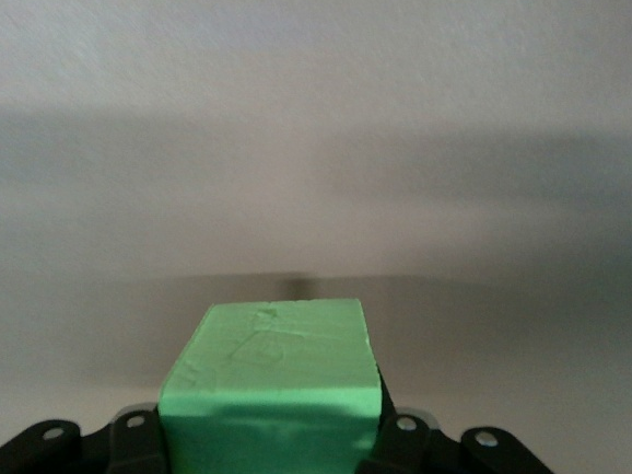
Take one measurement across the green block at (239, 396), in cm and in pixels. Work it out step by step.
Actual size ≈ 5.7 cm
Edge pixels: (160, 396), (381, 396)
Size in the image = 381 − 160 = 221 px
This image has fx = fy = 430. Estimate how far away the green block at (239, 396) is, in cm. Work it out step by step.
Depth = focal length × actual size / size in the image = 430 × 5.7 / 221 = 11.1 cm
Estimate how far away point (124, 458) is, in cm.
9.6
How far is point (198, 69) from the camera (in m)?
0.178
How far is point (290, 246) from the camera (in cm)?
20.4
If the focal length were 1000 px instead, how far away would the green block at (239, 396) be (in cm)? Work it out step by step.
Depth = focal length × actual size / size in the image = 1000 × 5.7 / 221 = 25.8 cm
